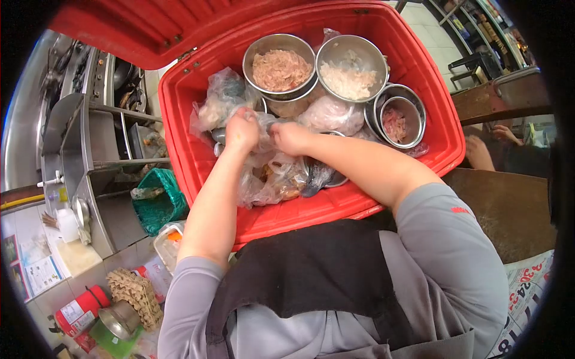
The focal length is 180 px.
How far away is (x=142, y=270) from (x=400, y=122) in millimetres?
1314

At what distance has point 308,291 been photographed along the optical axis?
0.163 metres

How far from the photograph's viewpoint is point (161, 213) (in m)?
1.054

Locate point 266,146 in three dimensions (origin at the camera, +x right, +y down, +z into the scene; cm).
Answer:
(-3.8, -9.3, 45.4)

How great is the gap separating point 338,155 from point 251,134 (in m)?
0.178

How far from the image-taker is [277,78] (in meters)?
0.390

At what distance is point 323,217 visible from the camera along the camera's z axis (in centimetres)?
34.0

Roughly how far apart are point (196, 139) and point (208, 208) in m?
0.199

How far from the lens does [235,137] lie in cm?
34.9

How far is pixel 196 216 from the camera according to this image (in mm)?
299

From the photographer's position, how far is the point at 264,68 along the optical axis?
1.278 ft

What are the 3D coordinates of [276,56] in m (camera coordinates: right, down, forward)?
(-0.012, -0.314, 0.373)

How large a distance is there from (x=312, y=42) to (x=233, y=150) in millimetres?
361

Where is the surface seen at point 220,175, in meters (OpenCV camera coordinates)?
(-0.111, -0.015, 0.322)

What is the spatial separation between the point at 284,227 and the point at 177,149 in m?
0.282

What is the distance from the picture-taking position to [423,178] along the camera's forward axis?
20.1 cm

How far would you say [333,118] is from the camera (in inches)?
16.74
